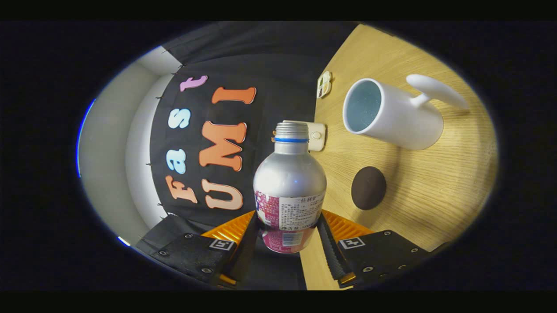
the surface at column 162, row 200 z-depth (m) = 0.925
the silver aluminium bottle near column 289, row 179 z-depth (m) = 0.097
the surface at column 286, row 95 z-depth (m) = 0.731
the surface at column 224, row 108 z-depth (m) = 0.747
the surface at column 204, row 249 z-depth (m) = 0.060
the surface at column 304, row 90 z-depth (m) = 0.722
